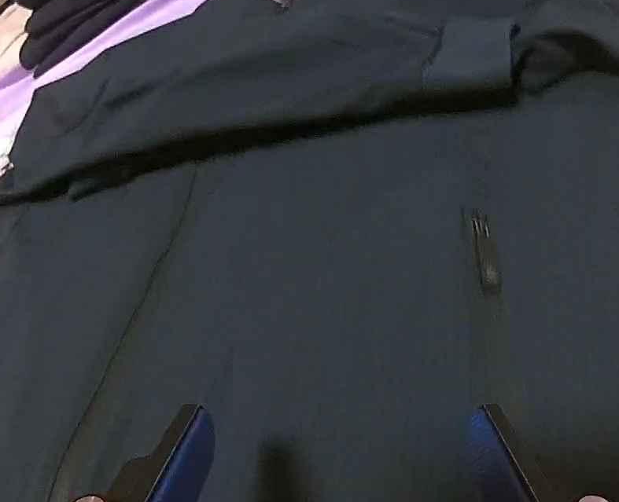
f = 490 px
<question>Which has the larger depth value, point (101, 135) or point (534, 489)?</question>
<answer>Point (101, 135)</answer>
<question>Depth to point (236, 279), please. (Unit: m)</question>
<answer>0.213 metres</answer>
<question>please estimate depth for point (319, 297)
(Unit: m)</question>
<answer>0.190 metres</answer>
